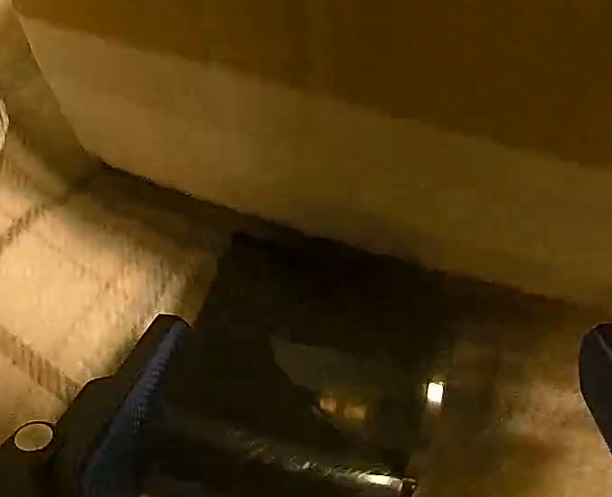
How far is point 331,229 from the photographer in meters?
0.118

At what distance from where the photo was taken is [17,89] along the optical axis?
157 millimetres

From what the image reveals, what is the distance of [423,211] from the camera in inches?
3.93

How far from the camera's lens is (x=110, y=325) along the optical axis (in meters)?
0.133

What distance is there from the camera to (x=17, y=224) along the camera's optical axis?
5.45 inches

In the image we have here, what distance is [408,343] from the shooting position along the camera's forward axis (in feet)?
0.362

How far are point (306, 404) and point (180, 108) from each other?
62 mm

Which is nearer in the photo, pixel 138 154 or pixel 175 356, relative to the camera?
pixel 175 356

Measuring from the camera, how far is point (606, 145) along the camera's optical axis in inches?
2.73

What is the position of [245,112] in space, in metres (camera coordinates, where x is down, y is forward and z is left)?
(-0.024, 0.098, 0.011)

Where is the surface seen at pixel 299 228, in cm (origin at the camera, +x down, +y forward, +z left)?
(-0.5, 12.5, 0.1)

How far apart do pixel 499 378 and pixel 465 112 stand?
8.1 cm

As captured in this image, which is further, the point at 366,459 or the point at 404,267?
the point at 404,267

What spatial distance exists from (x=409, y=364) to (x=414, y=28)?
0.066 meters

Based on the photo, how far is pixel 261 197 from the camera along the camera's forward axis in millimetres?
119

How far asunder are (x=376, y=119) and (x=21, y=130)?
0.122m

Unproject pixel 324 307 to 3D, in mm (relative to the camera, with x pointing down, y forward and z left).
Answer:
(12, 116, -4)

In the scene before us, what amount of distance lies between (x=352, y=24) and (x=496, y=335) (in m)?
0.095

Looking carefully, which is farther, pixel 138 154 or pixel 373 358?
pixel 138 154

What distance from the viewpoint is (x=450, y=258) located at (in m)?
0.110
